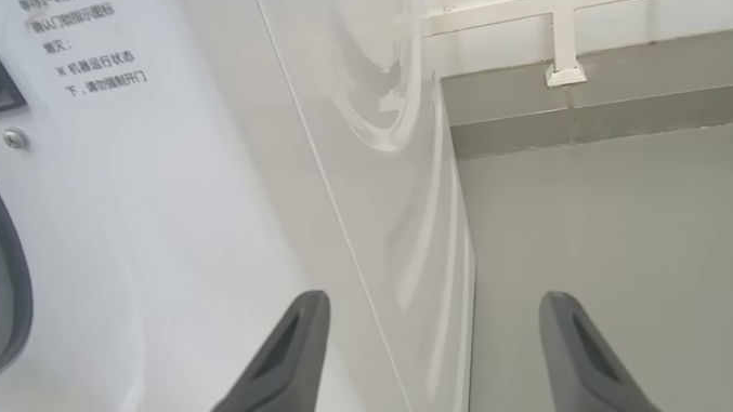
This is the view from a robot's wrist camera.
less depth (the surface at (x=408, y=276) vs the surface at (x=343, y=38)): the surface at (x=343, y=38)
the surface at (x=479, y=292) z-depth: 712 millimetres
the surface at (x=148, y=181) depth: 193 millimetres
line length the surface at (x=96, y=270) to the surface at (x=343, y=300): 113 millimetres
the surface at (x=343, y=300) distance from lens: 248 millimetres
